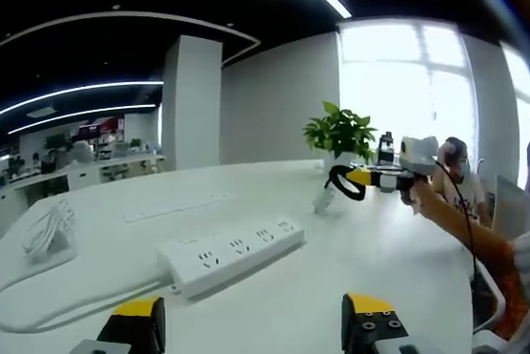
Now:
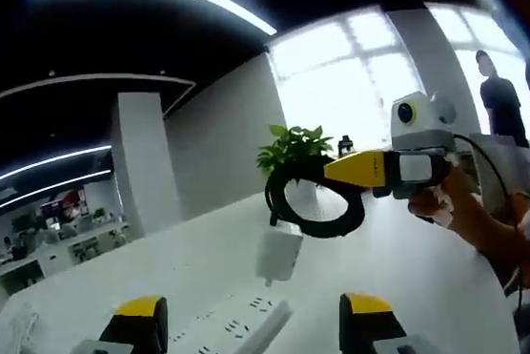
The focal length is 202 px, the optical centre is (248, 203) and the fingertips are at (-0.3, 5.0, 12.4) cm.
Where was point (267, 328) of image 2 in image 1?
[268, 254]
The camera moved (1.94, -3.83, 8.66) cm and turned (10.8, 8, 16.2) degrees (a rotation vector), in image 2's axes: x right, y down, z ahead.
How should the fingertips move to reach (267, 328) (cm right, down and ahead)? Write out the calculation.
Same point in image 1: (268, 254)
Lens distortion: too large to triangulate
Depth ~ 19.0 cm
Right of the camera ~ 2.1 cm
Down from the camera ~ 13.6 cm
Offset = (right, down, depth) - fingertips = (2.1, 13.6, 19.0) - (-0.3, 5.0, 12.4) = (2.4, 8.6, 6.6) cm
Would closing now pinch that exact spot? no
